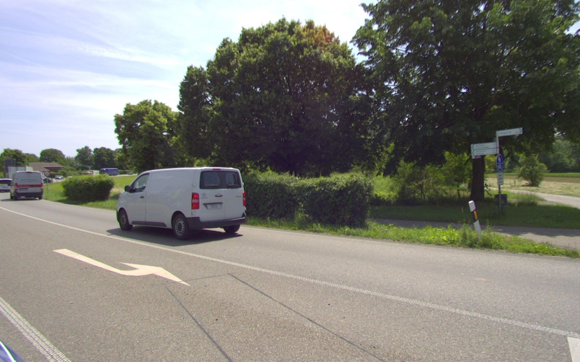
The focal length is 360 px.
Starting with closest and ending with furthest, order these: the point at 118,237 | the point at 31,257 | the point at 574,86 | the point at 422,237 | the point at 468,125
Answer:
the point at 31,257
the point at 422,237
the point at 118,237
the point at 574,86
the point at 468,125

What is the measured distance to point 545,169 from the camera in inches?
1799

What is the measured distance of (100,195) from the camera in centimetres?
2632

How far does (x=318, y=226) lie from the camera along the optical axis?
37.1 feet

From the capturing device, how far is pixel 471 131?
47.8 feet

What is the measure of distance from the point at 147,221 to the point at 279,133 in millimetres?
7408

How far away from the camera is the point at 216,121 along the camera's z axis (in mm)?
16052

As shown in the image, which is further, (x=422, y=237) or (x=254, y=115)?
(x=254, y=115)

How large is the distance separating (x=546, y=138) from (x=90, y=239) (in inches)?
697

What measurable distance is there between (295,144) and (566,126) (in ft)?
35.8

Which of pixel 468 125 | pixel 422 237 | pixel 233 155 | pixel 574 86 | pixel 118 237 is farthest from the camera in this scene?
pixel 233 155

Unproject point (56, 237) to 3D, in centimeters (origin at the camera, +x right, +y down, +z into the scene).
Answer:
(-677, 159, 1048)

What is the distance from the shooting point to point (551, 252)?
23.1 ft

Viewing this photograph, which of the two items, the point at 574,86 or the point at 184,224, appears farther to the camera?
the point at 574,86

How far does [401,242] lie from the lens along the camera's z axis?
8669 millimetres

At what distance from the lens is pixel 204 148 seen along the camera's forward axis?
18.3m

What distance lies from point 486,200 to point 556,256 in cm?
1270

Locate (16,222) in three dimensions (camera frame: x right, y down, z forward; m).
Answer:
(-11.12, 1.66, 14.74)

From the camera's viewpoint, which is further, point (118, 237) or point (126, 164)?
point (126, 164)

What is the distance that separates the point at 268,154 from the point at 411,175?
12374 millimetres

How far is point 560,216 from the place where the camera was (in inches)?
521

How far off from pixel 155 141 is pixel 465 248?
29.6 metres

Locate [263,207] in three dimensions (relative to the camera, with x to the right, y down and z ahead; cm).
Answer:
(-72, 71, 976)
